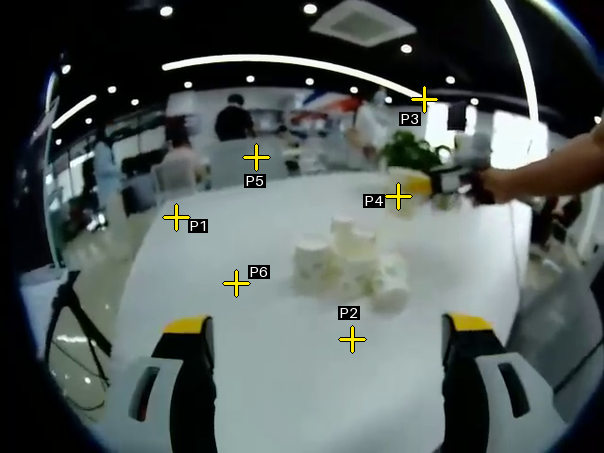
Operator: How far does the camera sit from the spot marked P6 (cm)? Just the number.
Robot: 34.8
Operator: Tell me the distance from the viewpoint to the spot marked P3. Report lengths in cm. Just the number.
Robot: 415.6
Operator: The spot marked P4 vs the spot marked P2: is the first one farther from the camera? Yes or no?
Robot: yes
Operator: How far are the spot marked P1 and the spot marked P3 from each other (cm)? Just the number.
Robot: 611.4
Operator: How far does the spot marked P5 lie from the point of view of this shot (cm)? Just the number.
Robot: 105.7
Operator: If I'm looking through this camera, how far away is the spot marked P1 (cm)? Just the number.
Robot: 63.1
